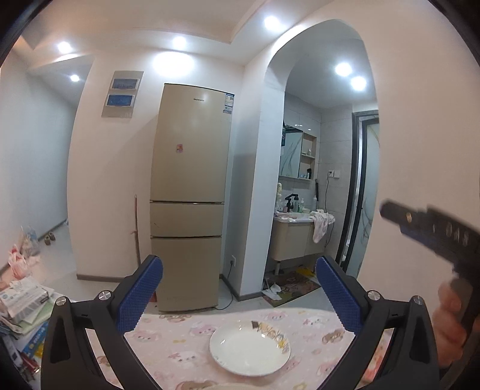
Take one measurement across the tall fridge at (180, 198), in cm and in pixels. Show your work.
Physical span ~ 51.4 cm
Edges: (150, 196), (224, 202)
Span in pixels = sqrt((224 - 150)**2 + (202 - 196)**2) = 74 px
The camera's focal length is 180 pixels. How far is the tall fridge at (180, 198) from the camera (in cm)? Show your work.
Distance = focal length * physical span / span in pixels = 180 * 51.4 / 74 = 125.0 cm
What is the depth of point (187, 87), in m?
1.067
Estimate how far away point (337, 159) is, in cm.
205.3
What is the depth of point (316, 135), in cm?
227.2
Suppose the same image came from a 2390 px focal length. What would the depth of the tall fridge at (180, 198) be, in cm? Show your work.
Distance = focal length * physical span / span in pixels = 2390 * 51.4 / 74 = 1660.1 cm
